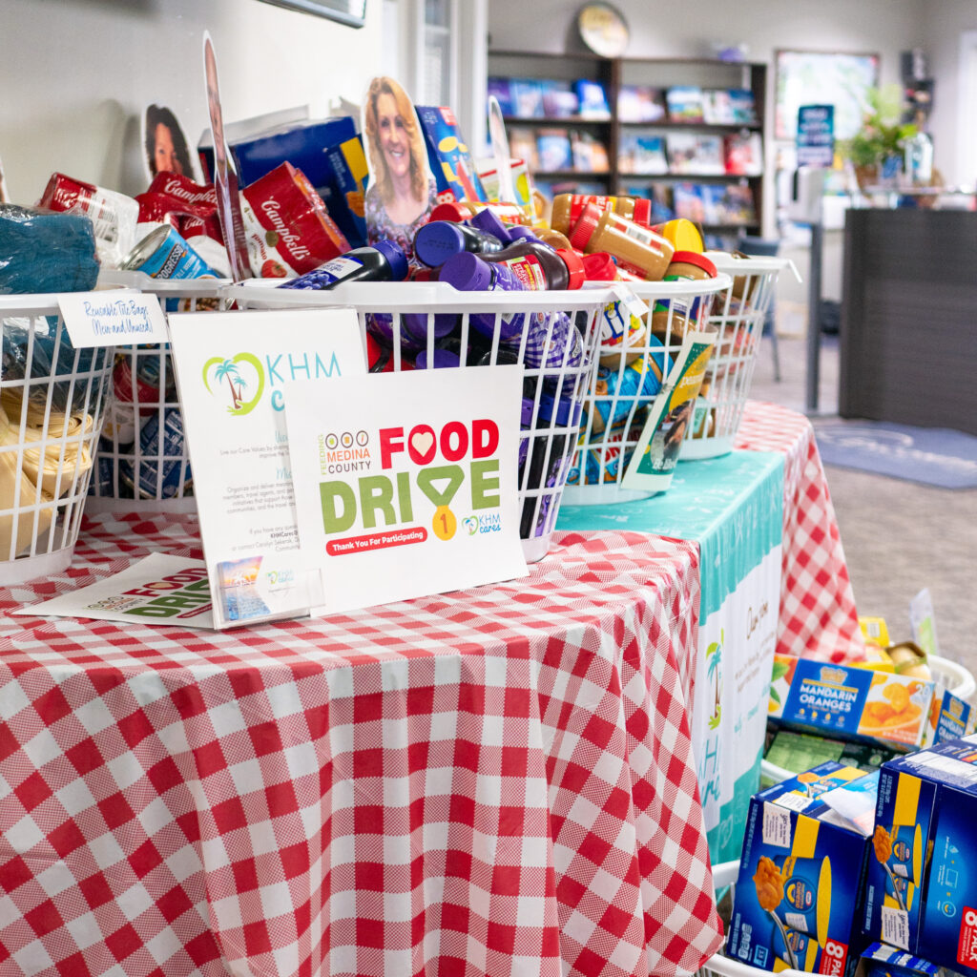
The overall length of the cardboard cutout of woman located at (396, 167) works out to 0.24 m.
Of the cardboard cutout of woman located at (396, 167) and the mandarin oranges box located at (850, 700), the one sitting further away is the mandarin oranges box.
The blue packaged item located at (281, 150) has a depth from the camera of 2.56 m.
